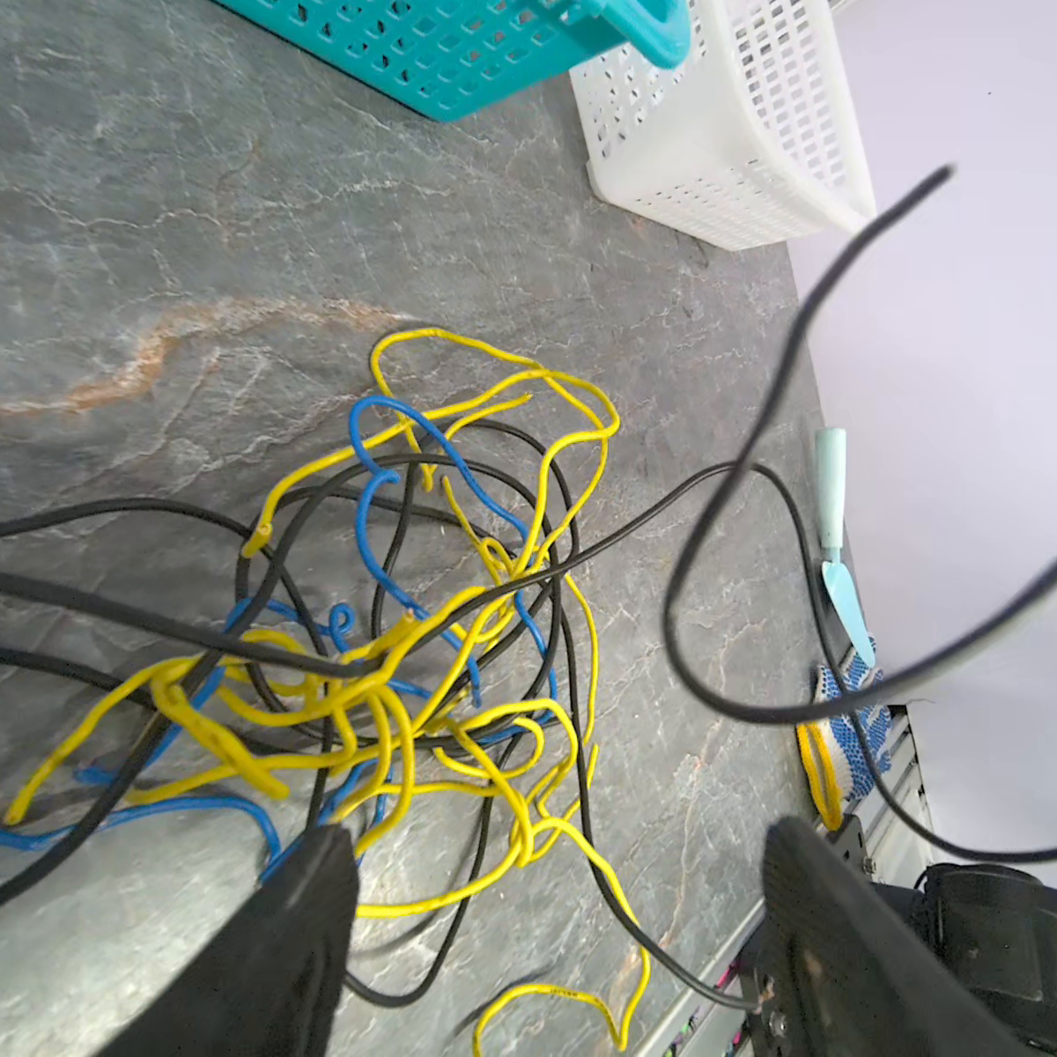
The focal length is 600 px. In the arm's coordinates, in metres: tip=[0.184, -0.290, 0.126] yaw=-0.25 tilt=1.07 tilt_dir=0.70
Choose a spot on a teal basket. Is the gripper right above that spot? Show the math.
Teal basket: at (447, 56)
Where the gripper would land: (250, 811)
Error right in the image ~ 0.015 m
Error up in the image ~ 0.241 m
Image right, in the arm's axes = (cos(yaw), sin(yaw)) = (cos(-0.25), sin(-0.25)) = (0.969, -0.247)
Image up, in the arm's axes = (-sin(yaw), cos(yaw)) = (0.247, 0.969)
Move = error right * image right + error up * image up = 0.015 * (0.969, -0.247) + 0.241 * (0.247, 0.969) = (0.074, 0.230) m
New position = tip + move = (0.184, -0.290) + (0.074, 0.230) = (0.258, -0.060) m
Distance to move = sqrt(0.074**2 + 0.230**2) = 0.242 m
Lined up (within 0.02 m)? 0.242 >= 0.02, so no
